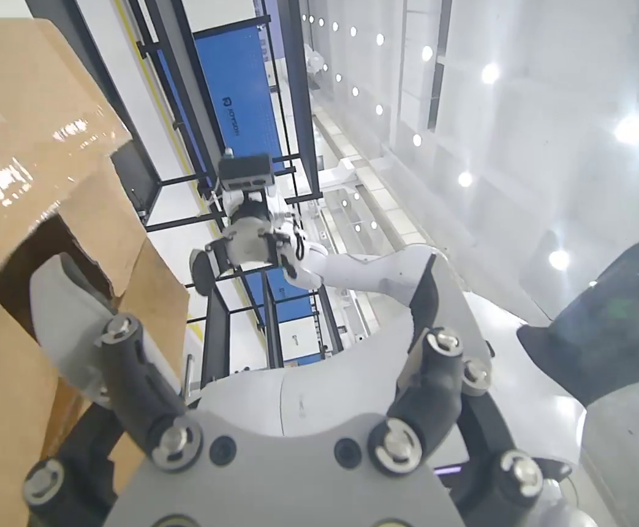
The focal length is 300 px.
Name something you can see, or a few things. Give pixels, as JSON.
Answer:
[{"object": "cardboard", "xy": [3, 160]}]

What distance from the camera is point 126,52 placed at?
6.287 feet

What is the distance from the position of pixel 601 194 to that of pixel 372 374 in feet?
14.40

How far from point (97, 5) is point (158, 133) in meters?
0.96

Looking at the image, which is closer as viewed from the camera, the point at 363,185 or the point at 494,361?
the point at 494,361

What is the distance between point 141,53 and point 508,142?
4.56 meters

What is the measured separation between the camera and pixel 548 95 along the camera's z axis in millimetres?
3503

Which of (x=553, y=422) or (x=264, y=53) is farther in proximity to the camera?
(x=264, y=53)

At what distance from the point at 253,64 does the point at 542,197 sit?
3.98 m

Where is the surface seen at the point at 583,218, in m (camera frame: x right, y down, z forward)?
(3.199, -0.542, 3.694)

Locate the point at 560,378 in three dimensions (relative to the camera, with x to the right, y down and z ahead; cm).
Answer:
(35.8, 17.0, 46.1)

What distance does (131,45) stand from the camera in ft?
6.51

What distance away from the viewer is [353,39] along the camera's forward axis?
18.987 feet

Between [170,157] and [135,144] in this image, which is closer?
[135,144]

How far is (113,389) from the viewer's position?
0.205ft

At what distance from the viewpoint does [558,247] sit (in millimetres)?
4075

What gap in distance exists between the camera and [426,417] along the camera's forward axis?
6.8 cm

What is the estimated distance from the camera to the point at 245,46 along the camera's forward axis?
2.33 meters
